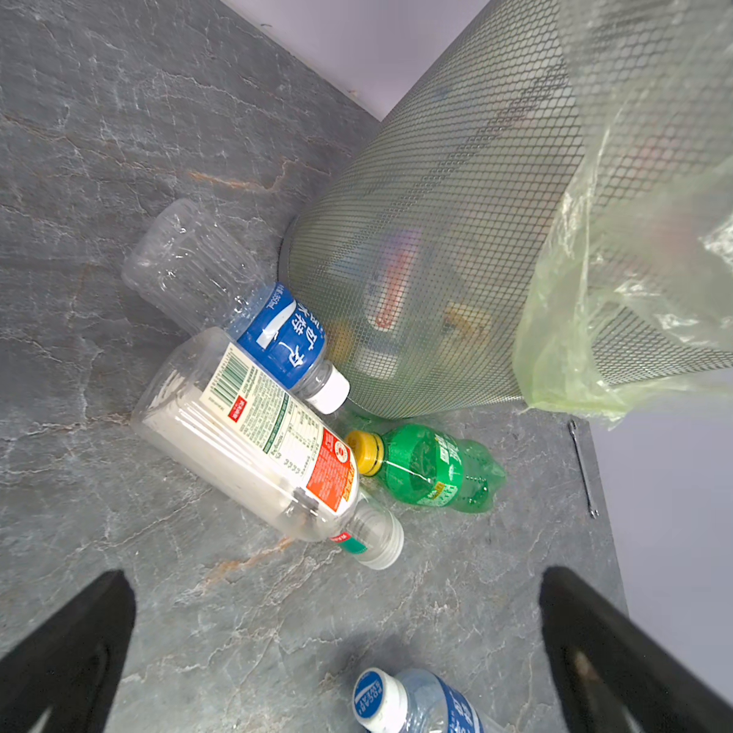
In 'from the camera, the white-labelled bottle near (216, 413) is on the ___ of the green bottle near (436, 469)', which option is correct, right or left?
1: right
2: left
2: left
Is the claim 'the white-labelled bottle near (216, 413) is not on the left side of the photo' correct?
1: yes
2: no
2: no
Rejecting the object shown lower in the frame, which of the green bottle near (436, 469) or the blue-labelled bottle near (192, 270) would be chosen?
1: the green bottle
2: the blue-labelled bottle
2: the blue-labelled bottle
If you edit the photo so the blue-labelled bottle near (192, 270) and the green bottle near (436, 469) trade places, would the blue-labelled bottle near (192, 270) then be on the right or left of the green bottle near (436, 469)?
1: left
2: right
2: right
If we cropped this photo down to only its right half, would the blue-labelled bottle near (192, 270) still be in it?
1: no
2: yes
1: no
